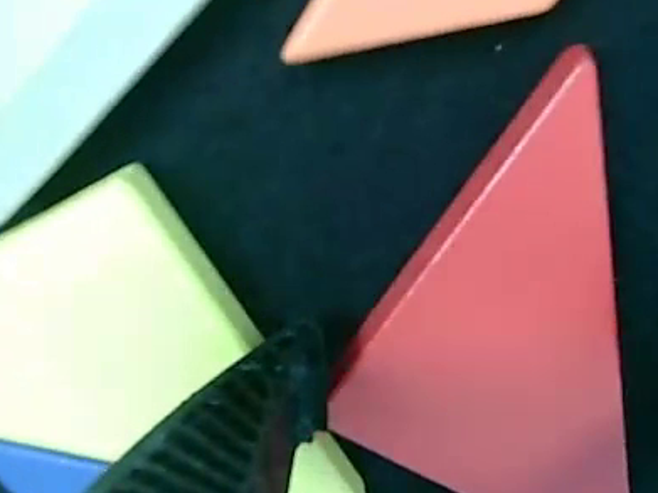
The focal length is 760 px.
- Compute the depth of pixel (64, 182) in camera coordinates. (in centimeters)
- 11.4 cm
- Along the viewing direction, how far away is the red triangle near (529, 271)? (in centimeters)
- 11.6 cm
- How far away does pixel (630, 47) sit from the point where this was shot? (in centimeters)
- 10.6 cm
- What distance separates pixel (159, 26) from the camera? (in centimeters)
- 9.9 cm
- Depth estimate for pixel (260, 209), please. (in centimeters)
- 11.7 cm
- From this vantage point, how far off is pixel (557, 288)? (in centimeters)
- 11.8 cm
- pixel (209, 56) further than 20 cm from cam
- Nope
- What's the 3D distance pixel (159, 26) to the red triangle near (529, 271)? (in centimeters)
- 6.4 cm
